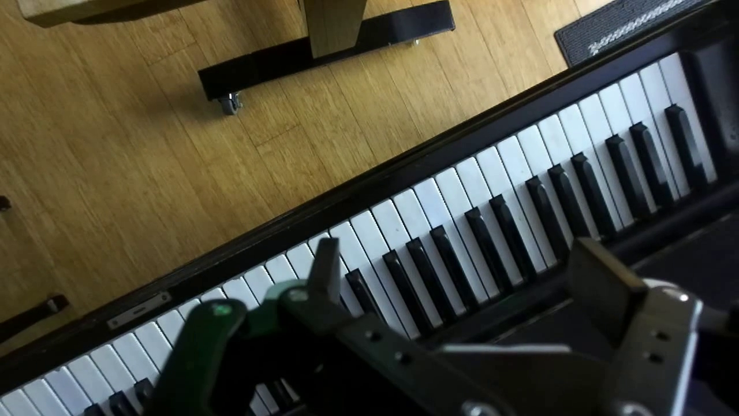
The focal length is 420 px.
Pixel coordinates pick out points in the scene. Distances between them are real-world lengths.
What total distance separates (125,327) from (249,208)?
72.2 cm

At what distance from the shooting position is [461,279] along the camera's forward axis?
0.438 m

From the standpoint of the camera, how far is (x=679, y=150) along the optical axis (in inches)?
17.63

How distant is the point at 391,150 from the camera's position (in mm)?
1156

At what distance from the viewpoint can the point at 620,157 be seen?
0.438 meters

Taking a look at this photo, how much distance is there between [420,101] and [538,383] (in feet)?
3.654

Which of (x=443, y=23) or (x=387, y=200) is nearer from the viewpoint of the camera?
(x=387, y=200)

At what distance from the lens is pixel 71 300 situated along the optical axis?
3.656 feet

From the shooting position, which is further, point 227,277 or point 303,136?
point 303,136

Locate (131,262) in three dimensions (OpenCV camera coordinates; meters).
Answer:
(-0.635, 0.139, 1.118)

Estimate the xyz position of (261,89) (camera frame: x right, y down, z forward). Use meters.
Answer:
(-0.288, -0.311, 1.101)

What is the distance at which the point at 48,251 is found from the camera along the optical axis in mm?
1097

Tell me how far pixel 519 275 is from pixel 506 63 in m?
0.875

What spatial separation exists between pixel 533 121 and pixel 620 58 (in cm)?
10.4

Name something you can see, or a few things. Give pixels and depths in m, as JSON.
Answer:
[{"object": "piano keyboard", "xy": [433, 208], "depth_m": 0.427}, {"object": "wheeled stand", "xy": [271, 60], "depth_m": 0.983}]

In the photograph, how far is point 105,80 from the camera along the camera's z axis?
1.067m

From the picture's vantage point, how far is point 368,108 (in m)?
1.135

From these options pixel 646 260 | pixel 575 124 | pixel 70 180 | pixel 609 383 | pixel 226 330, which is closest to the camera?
pixel 609 383
